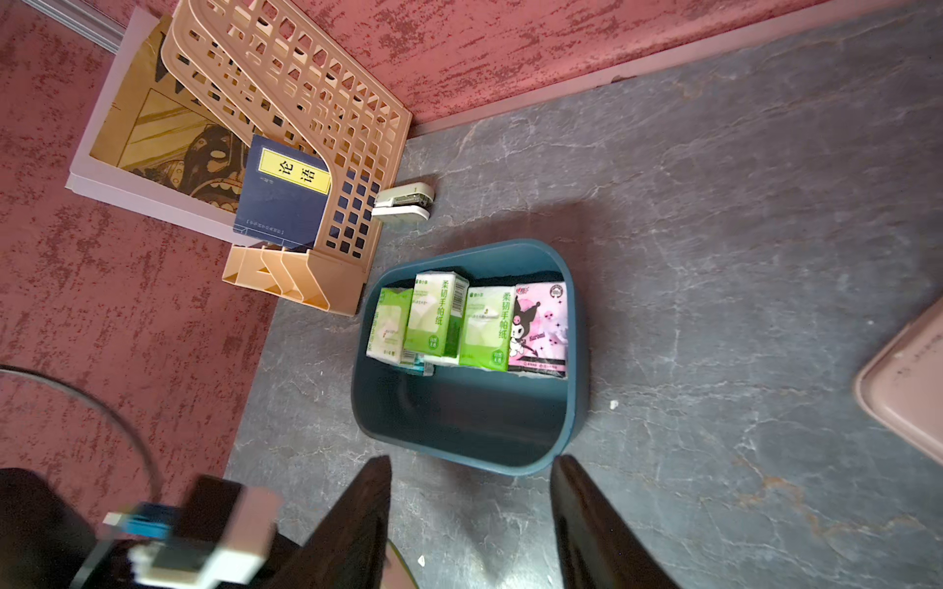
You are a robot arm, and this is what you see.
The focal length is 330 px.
Measured sideways from the fingers, the position of the pink packet is 0.059 metres right.
